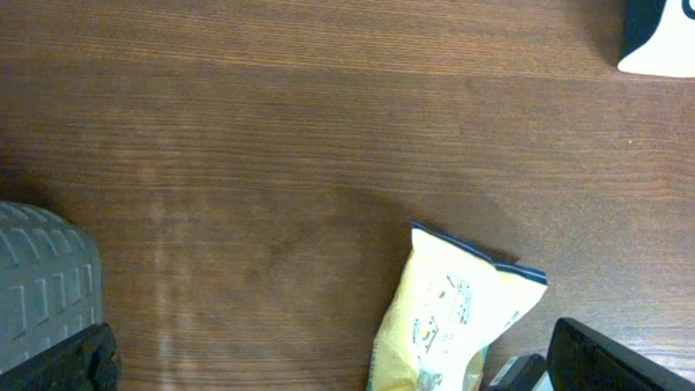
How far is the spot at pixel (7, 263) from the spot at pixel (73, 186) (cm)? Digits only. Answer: 15.8
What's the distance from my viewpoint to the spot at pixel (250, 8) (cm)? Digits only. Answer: 37.1
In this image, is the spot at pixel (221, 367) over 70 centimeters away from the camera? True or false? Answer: false
